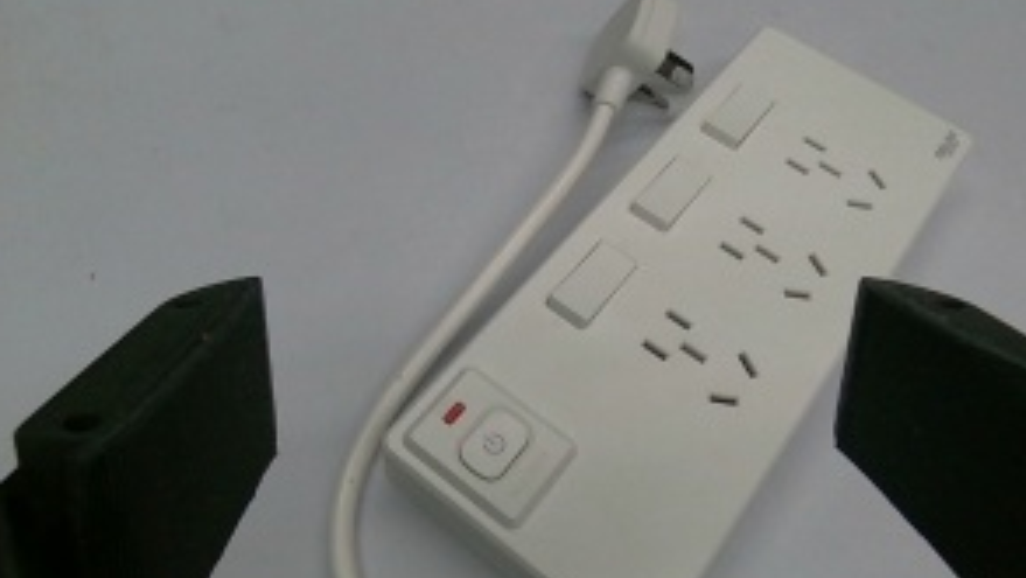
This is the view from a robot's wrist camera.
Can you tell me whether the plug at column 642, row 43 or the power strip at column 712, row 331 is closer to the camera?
the power strip

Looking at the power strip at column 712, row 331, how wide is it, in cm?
8.3 centimetres

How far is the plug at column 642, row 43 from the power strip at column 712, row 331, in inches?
4.3 inches

